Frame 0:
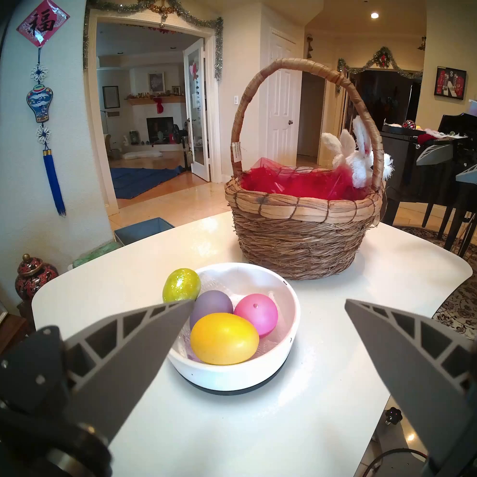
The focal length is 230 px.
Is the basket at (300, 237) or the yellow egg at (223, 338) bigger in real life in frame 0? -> The basket.
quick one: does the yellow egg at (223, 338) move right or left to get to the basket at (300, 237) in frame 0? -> Right.
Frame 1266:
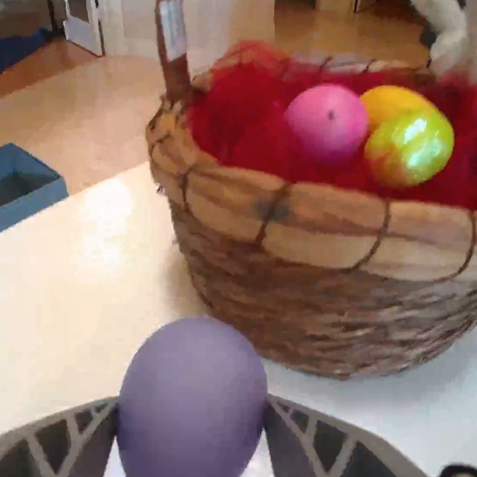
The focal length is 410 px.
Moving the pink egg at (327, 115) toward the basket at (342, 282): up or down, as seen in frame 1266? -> Down.
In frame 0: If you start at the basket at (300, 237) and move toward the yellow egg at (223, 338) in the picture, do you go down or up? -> Down.
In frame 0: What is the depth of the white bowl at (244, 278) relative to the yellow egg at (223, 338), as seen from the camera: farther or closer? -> Farther.
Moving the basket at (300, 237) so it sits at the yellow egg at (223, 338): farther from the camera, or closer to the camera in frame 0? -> Closer.
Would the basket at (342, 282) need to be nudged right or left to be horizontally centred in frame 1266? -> Left.
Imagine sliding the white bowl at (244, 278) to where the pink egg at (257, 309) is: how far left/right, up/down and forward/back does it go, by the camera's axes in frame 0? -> Right by 1.9 centimetres, down by 1.2 centimetres, back by 7.9 centimetres.
